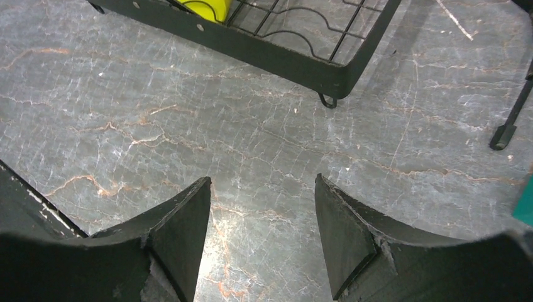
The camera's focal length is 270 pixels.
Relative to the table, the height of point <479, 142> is 0 millimeters.
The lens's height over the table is 257 millimeters.
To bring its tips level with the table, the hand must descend 113 millimeters.
